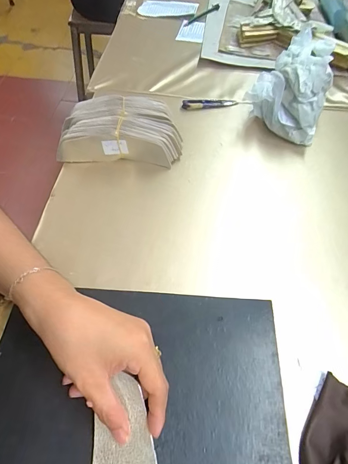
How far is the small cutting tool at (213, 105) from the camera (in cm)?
54.0
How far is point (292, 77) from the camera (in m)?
0.450
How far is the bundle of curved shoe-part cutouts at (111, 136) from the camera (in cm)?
45.7
